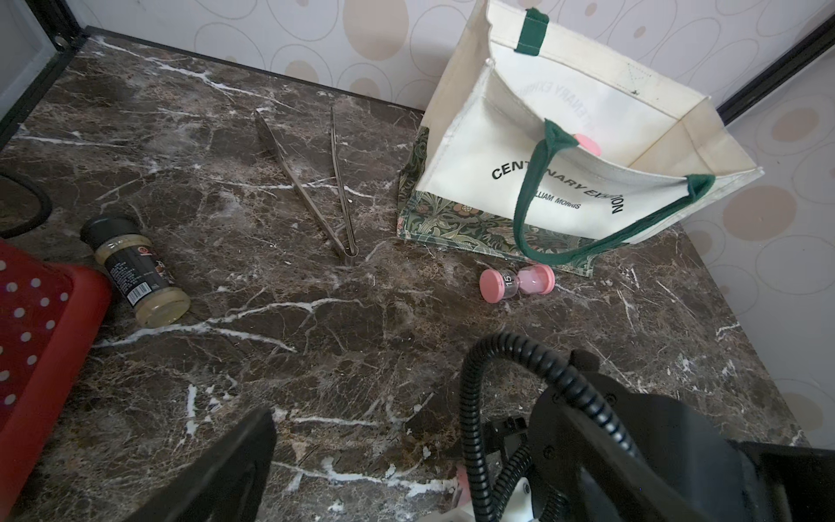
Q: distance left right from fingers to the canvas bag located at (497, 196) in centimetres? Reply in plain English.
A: Compared with the fingertips, the canvas bag sits off to the side by 9.9 centimetres right.
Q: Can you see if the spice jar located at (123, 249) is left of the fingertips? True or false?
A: true
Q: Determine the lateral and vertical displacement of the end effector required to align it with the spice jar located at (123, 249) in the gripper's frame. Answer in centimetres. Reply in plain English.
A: Aligning the claw with the spice jar located at (123, 249) in the end effector's frame takes 26.2 centimetres left and 2.3 centimetres down.
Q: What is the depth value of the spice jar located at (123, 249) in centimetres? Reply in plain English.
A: The range from the camera to the spice jar located at (123, 249) is 26.4 centimetres.
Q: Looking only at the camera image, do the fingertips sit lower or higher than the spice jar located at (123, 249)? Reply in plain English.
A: The fingertips are lower in the camera image.
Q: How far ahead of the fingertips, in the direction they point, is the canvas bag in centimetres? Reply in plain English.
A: The fingertips would draw level with the canvas bag after a forward move of 28.0 centimetres.
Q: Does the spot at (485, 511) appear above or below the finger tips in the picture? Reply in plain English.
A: In the picture, the spot at (485, 511) is below the finger tips.
